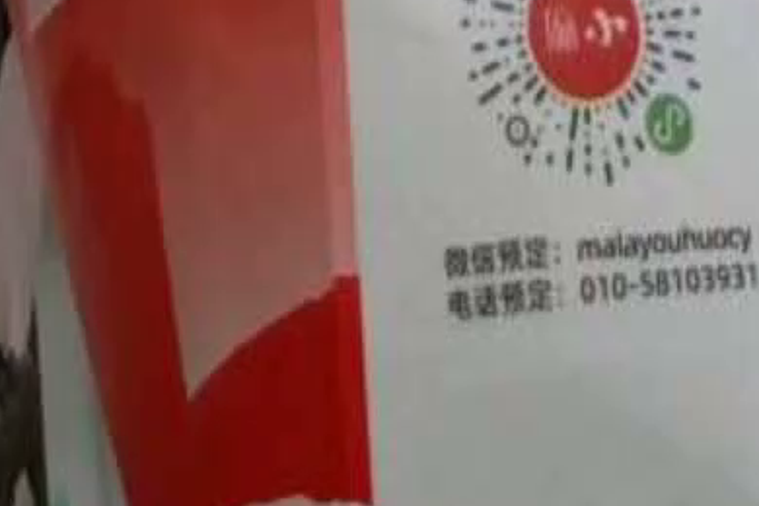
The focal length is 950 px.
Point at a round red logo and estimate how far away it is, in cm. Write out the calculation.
Position in the image: (580, 16)
Edge pixels: (528, 30), (641, 30)
Size in the image = 641 − 528 = 113 px
Real size ≈ 2.2 cm
Depth = focal length × real size / size in the image = 950 × 2.2 / 113 = 18.5 cm
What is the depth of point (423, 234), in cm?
18.1
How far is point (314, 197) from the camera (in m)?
0.185
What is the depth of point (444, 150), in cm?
18.2
